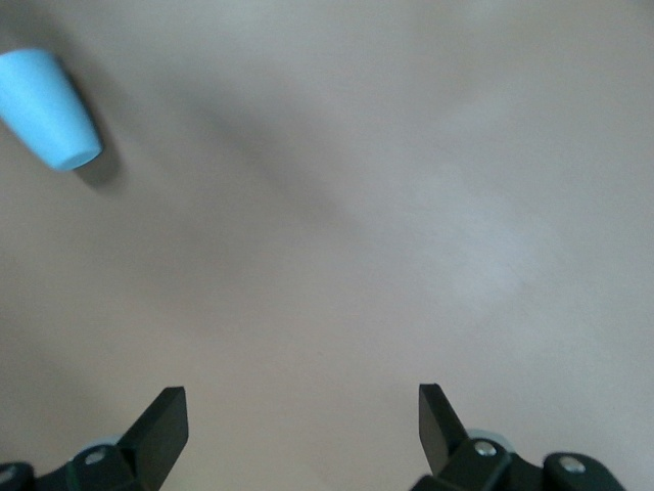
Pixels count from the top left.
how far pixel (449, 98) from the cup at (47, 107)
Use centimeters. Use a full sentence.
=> The 3D distance between pixel (449, 98) and the cup at (47, 107) comes to 41.5 cm.
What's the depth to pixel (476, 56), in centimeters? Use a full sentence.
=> Pixel (476, 56) appears at a camera distance of 40.2 cm.
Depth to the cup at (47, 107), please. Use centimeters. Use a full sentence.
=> The cup at (47, 107) is at a depth of 40.2 cm.
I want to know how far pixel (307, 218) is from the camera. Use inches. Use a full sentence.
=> The camera sees pixel (307, 218) at a depth of 17.9 in.
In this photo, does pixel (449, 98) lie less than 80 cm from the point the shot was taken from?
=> yes
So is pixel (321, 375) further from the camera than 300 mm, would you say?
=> yes
